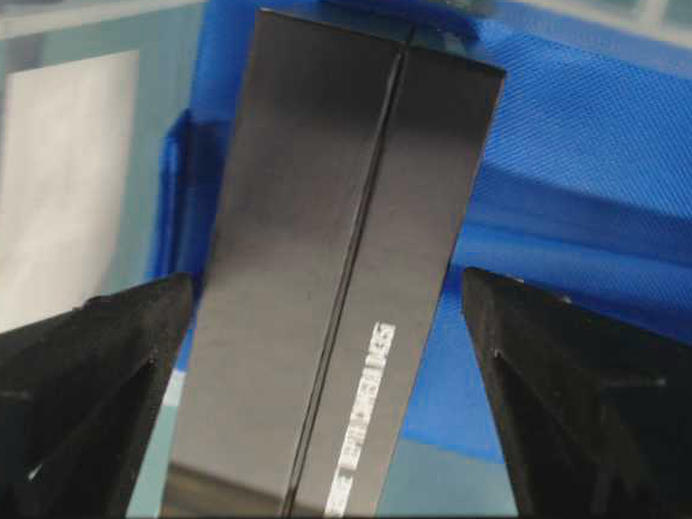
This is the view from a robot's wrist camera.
By how much does the camera's distance to the point at (425, 433) exceed its distance to the point at (439, 244)? Measure in inches. Tell me briefly.
The point at (425, 433) sits deeper in the scene than the point at (439, 244), by 4.4 inches.
By how much does the camera's distance to the point at (529, 182) exceed its distance to the point at (640, 449)? Measure in inches. Tell me briefly.
The point at (529, 182) sits deeper in the scene than the point at (640, 449), by 6.1 inches.
By how much does the camera's distance to the point at (502, 65) exceed its distance to the point at (242, 297)? Measure in inches. Tell me briefly.
The point at (502, 65) sits deeper in the scene than the point at (242, 297), by 2.2 inches.
